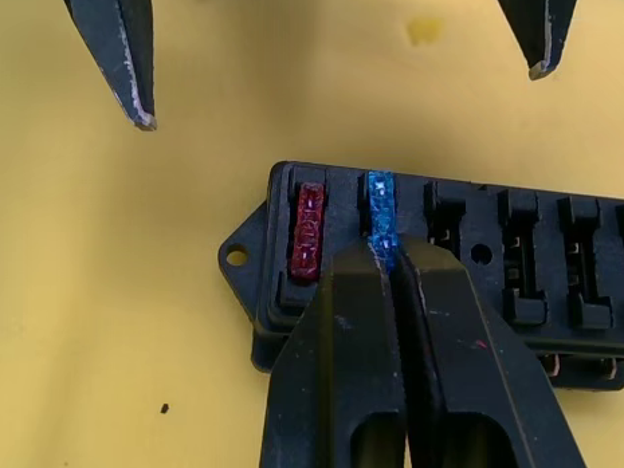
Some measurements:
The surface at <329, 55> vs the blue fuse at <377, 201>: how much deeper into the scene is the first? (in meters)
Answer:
0.040
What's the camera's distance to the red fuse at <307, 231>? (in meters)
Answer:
0.109
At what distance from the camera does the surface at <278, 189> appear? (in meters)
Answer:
0.114
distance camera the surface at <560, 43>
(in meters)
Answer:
0.100
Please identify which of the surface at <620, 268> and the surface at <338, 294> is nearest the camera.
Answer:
surface at <338, 294>
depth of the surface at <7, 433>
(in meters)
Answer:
0.115
